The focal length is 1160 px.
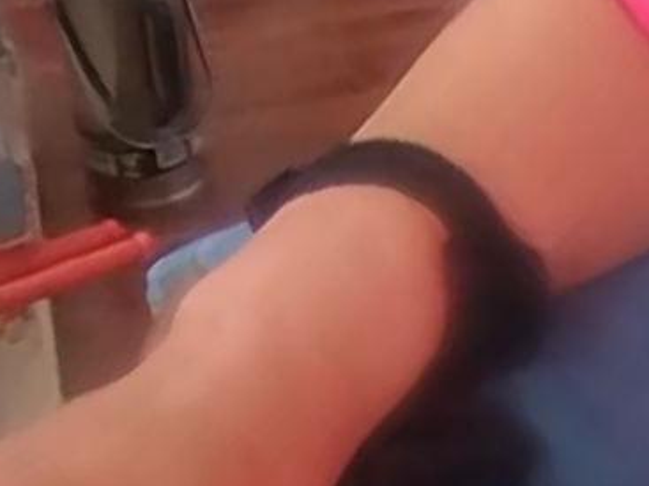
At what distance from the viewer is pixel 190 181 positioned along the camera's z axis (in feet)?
5.17

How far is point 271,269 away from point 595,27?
0.13 meters

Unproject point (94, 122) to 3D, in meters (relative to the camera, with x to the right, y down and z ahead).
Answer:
(-0.293, -0.151, 1.500)

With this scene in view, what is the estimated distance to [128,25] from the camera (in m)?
1.47

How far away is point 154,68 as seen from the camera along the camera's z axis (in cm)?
146.6

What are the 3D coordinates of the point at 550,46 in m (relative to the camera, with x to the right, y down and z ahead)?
(0.065, -0.055, 0.336)

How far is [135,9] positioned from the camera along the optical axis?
57.33 inches

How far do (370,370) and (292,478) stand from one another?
0.108 ft

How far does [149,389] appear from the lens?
240 mm

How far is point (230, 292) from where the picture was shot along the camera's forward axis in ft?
0.86

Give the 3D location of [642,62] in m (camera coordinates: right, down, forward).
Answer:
(0.091, -0.051, 0.337)

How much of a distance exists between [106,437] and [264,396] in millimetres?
33

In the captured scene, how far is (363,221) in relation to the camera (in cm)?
27.5

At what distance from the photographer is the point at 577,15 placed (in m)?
0.34

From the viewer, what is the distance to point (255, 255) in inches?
10.95
